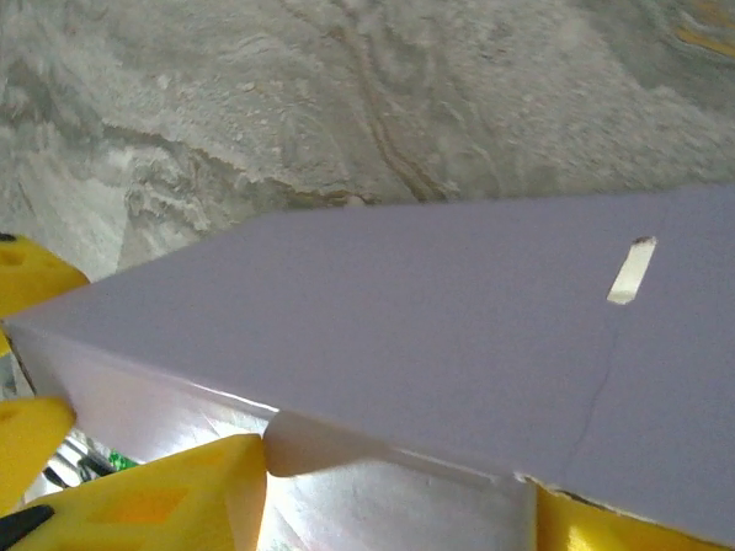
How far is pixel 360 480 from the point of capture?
3.25 inches

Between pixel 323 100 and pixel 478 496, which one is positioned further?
pixel 323 100

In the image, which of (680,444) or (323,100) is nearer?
(680,444)

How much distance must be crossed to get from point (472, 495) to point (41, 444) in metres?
0.145

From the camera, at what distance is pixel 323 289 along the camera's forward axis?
14.2 centimetres

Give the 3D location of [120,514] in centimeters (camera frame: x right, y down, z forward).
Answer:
(-3.6, 3.5, 7.1)

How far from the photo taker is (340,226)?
209 millimetres

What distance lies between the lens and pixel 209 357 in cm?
11.4

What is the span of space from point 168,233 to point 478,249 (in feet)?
0.906

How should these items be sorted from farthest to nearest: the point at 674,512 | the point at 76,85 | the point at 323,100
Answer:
the point at 76,85 > the point at 323,100 > the point at 674,512

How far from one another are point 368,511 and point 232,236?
0.561 feet

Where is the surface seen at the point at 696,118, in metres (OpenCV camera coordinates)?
(0.114, -0.054, 0.163)

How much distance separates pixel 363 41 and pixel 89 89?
0.266 m

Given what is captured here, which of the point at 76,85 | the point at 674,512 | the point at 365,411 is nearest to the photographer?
the point at 674,512

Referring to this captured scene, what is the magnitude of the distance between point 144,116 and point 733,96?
1.124ft

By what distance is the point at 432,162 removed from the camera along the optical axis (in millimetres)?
224

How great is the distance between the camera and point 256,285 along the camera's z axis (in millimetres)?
155

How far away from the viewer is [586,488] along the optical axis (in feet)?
0.199

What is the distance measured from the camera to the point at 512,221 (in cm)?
17.0

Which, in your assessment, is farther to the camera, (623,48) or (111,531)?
(623,48)

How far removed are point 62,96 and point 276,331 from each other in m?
0.405

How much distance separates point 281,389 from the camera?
95 millimetres

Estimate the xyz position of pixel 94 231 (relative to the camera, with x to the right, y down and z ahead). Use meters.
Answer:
(-0.238, -0.038, 0.419)
